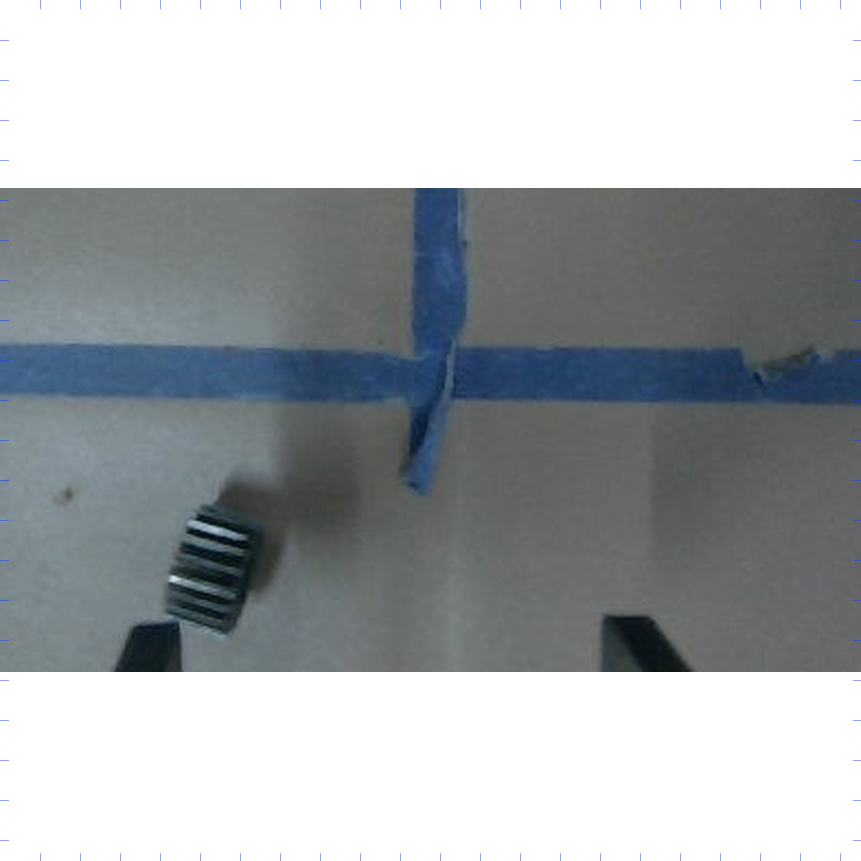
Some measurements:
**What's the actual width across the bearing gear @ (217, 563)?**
15 millimeters

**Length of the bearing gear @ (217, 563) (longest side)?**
21 millimeters

